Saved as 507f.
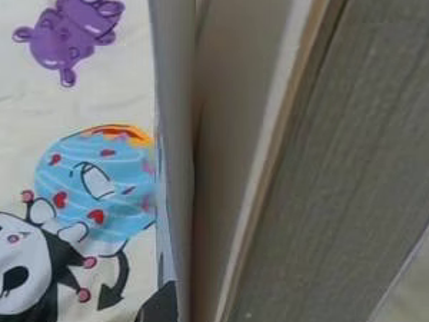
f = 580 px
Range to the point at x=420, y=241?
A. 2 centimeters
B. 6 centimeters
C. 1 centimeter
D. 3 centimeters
B
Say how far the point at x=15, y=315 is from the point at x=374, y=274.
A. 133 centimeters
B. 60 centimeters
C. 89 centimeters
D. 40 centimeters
D
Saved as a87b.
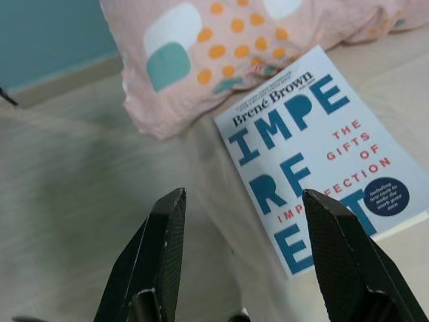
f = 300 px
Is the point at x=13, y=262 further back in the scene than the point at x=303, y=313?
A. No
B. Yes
B
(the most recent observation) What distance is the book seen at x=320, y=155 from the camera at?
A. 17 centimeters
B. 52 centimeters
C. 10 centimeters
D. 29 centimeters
D
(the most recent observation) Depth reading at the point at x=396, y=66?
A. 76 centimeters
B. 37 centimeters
B
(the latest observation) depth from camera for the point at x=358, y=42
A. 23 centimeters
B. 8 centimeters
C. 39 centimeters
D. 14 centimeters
C
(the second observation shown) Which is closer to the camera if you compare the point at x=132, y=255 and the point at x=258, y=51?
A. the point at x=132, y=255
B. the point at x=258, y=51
A
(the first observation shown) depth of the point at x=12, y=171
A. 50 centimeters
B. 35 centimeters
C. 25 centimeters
A
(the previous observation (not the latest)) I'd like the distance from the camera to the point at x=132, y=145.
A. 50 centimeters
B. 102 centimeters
A
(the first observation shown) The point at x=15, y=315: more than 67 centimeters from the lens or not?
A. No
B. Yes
A
